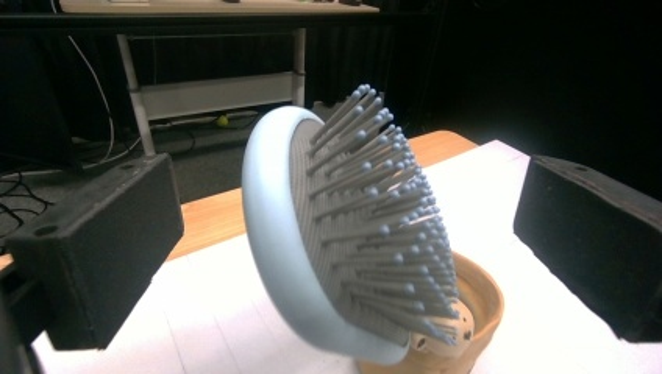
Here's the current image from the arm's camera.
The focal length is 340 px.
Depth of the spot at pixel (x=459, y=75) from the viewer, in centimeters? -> ~140.8 centimeters
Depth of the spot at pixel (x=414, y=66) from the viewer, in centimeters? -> ~140.4 centimeters
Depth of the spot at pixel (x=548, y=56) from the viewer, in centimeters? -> ~110.6 centimeters
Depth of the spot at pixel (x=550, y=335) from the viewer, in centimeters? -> ~27.1 centimeters
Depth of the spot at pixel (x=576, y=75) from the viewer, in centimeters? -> ~105.0 centimeters
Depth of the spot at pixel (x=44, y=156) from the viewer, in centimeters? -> ~131.4 centimeters
